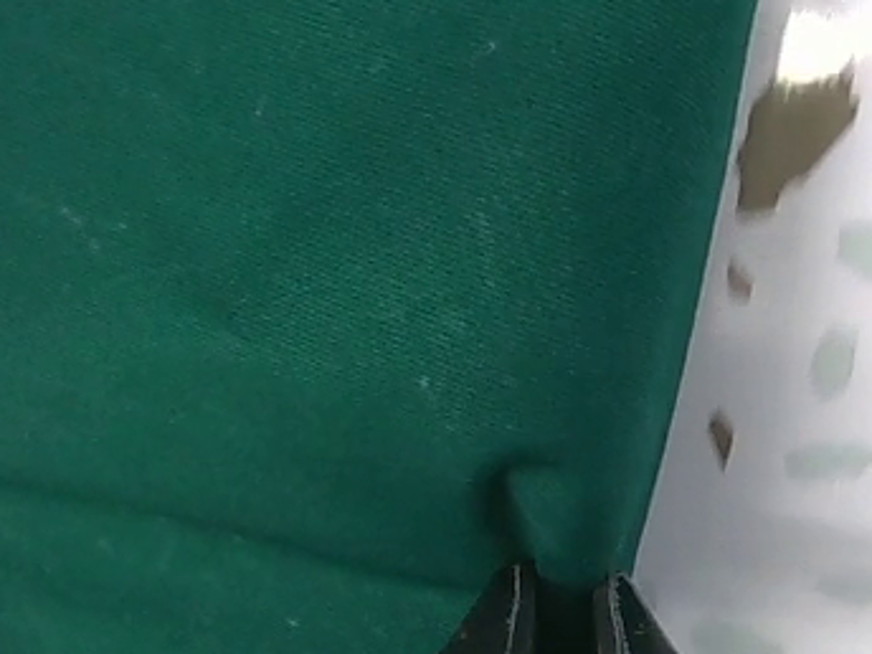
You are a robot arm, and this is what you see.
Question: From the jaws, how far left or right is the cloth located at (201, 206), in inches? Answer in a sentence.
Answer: The lateral move that lines the hand up with the cloth located at (201, 206) is 2.4 in left.

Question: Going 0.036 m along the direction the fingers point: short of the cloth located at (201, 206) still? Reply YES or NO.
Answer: YES

